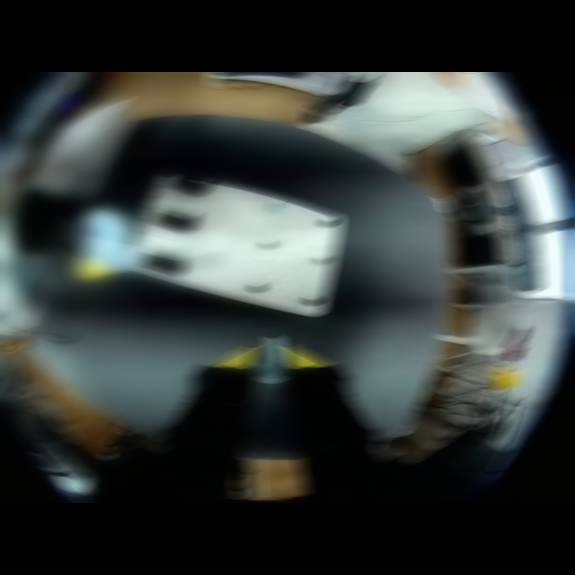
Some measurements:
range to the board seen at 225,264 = 0.25 m
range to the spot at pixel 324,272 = 0.28 m
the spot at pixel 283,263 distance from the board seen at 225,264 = 0.08 m
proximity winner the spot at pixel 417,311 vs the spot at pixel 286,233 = The spot at pixel 286,233
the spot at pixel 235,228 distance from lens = 0.26 m
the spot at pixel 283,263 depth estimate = 0.27 m
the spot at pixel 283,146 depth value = 0.28 m
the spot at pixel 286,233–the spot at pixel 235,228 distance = 0.07 m
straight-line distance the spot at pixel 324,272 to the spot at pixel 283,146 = 0.24 m
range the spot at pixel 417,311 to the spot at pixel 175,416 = 0.51 m
